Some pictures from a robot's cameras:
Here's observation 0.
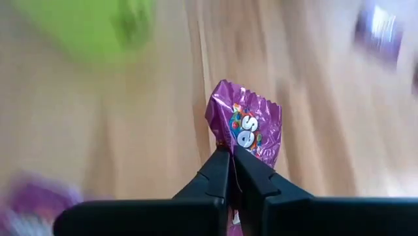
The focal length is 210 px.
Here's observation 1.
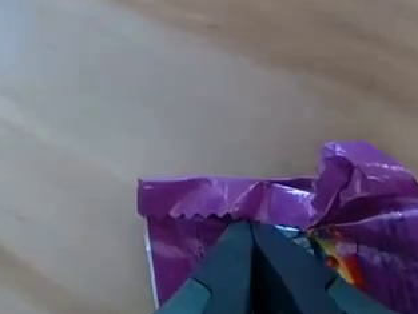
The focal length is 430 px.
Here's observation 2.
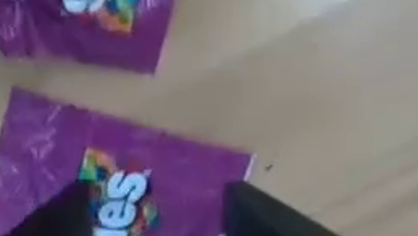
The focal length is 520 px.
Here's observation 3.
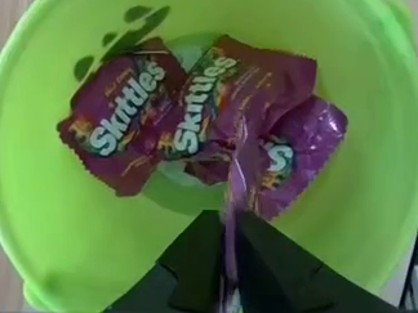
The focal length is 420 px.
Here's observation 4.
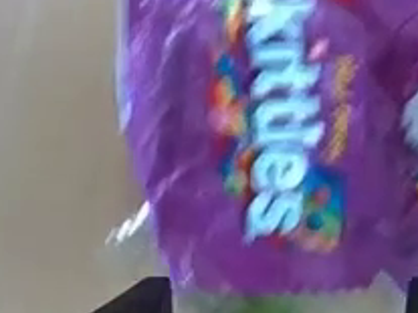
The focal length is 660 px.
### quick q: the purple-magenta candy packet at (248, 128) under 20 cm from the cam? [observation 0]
Yes

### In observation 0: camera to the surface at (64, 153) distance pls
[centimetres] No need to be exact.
20

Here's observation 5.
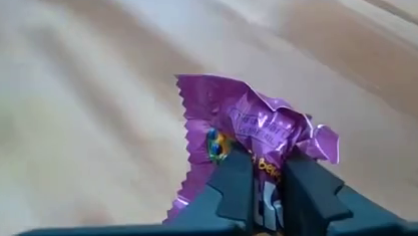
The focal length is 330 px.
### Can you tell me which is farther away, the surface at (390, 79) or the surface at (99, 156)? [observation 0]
surface at (390, 79)

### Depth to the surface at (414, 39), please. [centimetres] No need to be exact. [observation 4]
14

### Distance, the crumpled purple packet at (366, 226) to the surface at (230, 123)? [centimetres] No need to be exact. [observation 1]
4

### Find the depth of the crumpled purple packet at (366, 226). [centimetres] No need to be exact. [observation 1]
10

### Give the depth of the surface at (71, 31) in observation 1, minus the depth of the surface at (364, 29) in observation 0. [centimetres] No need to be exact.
-20

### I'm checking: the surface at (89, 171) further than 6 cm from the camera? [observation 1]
Yes

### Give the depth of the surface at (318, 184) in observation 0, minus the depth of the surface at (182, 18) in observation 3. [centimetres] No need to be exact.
5

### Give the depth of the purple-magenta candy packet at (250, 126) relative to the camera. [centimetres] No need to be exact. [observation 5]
10

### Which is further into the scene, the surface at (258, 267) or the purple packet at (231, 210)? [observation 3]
purple packet at (231, 210)

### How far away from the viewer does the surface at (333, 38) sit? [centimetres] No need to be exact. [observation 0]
31

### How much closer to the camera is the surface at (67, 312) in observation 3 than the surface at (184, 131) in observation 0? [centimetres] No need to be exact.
8

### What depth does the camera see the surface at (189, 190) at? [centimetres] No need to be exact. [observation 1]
11

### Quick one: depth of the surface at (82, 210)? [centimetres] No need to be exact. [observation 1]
12

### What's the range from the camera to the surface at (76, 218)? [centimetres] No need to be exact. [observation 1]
12

